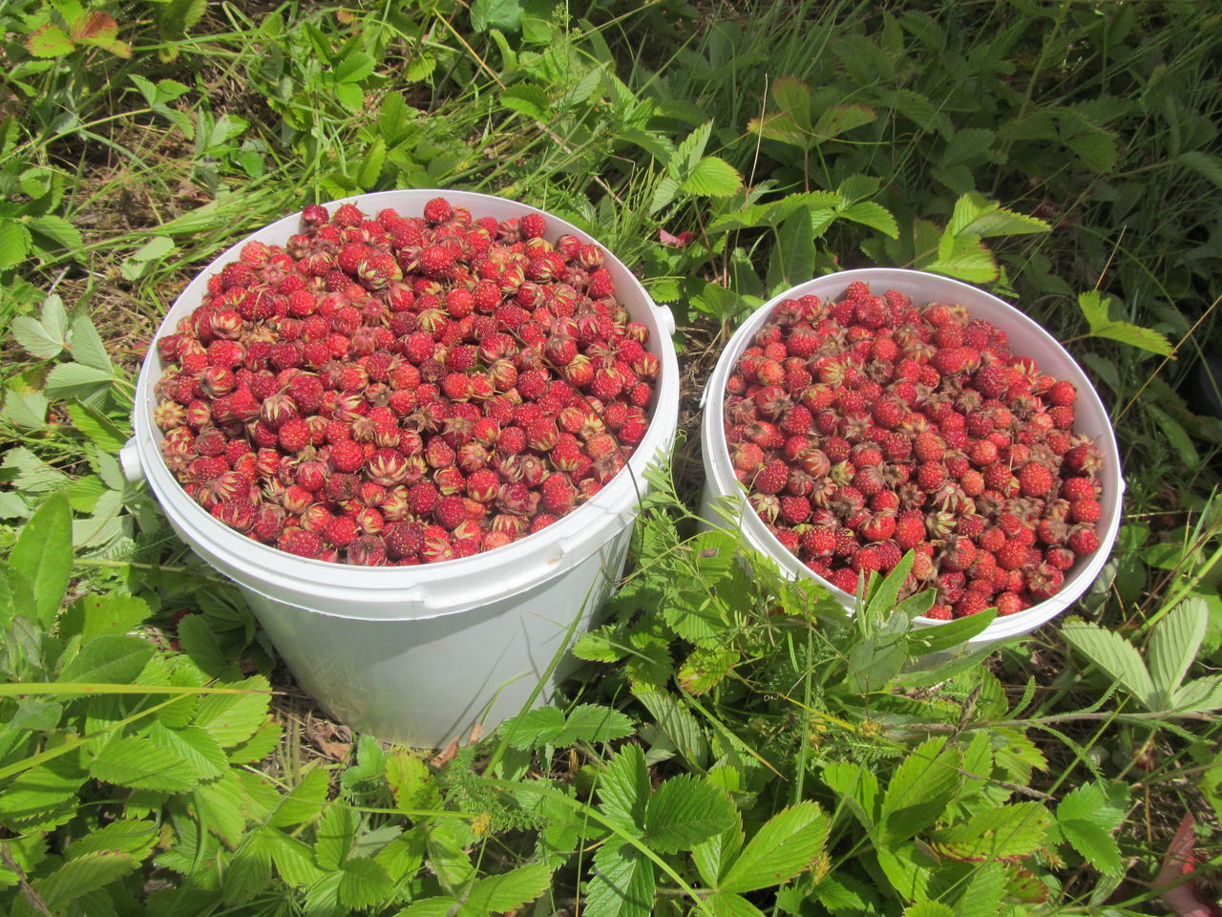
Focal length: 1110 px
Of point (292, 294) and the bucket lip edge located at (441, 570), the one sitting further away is point (292, 294).
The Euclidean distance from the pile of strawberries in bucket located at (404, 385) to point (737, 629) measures 159 mm.
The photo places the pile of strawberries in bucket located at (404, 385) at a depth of 423 mm.
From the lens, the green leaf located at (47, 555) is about 385 mm away.
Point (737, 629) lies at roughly 428 mm from the camera.
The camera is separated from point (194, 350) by 425 mm.
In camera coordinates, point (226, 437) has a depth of 422 mm.
